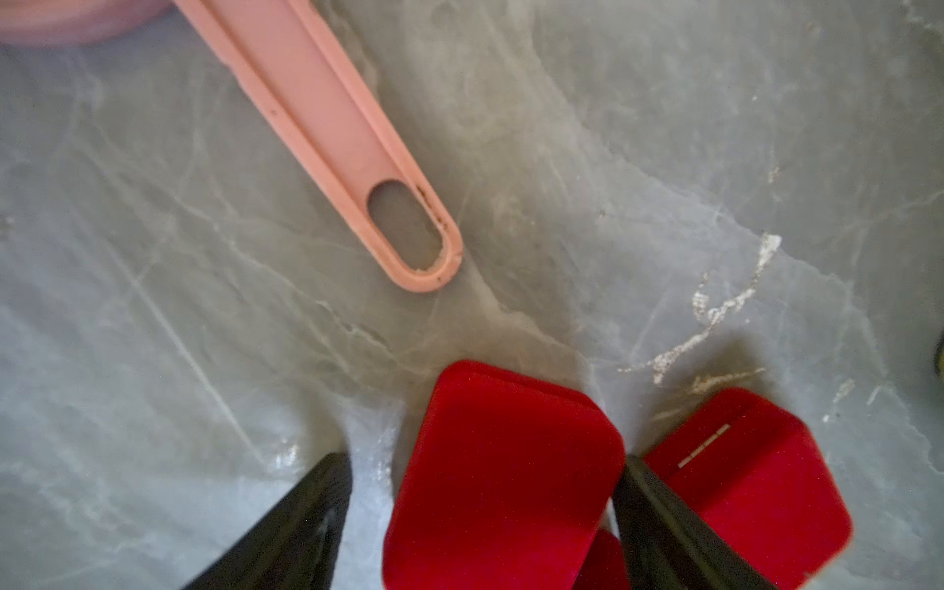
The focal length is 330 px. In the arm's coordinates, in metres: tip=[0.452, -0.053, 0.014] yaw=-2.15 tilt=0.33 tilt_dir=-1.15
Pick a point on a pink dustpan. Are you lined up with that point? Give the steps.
Pink dustpan: pixel (273, 40)
Where the gripper would land: (475, 472)
Error right in the image ≈ -0.043 m
Error up in the image ≈ 0.103 m
Image right, in the arm's axes = (cos(yaw), sin(yaw)) = (cos(-2.15), sin(-2.15)) = (-0.547, -0.837)
Image up, in the arm's axes = (-sin(yaw), cos(yaw)) = (0.837, -0.547)
Move = error right × image right + error up × image up = -0.043 × (-0.547, -0.837) + 0.103 × (0.837, -0.547) = (0.110, -0.020) m
New position = tip + move = (0.452, -0.053) + (0.110, -0.020) = (0.562, -0.073) m
Length of the move = √(0.110² + (-0.020)²) = 0.112 m
Lined up (within 0.02 m)? 0.112 ≥ 0.02, so no
